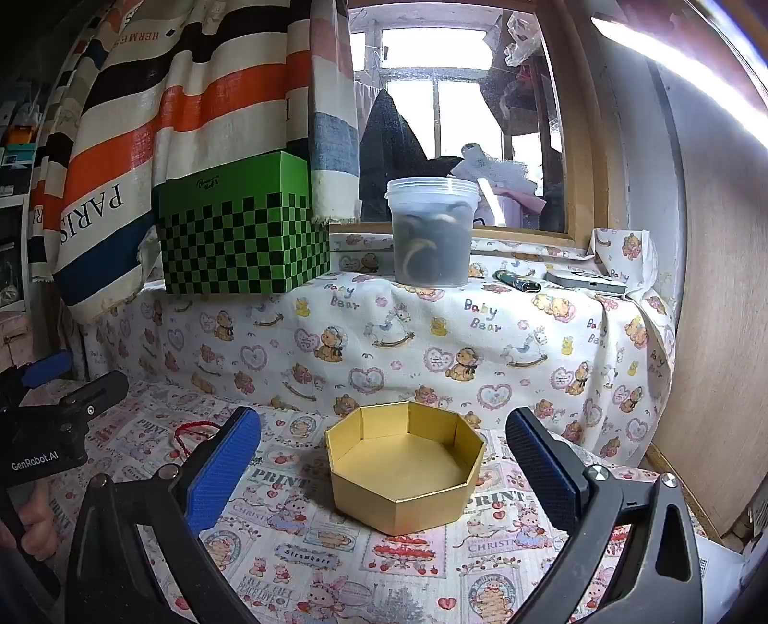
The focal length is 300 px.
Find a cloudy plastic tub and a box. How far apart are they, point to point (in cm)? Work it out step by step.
Cloudy plastic tub: at (433, 211), depth ≈ 25.2 cm
Box: at (403, 462), depth ≈ 23.9 cm
Gap across the image ≈ 22.6 cm
Depth gap = 25.2 - 23.9 = 1.3 cm
Straight-line distance = √(gap across the image² + depth gap²) = √(22.6² + 1.3²) = 22.6 cm
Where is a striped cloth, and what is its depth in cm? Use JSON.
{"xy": [193, 113], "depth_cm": 28.4}
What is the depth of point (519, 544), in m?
0.14
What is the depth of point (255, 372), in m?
0.32
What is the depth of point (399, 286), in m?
0.27
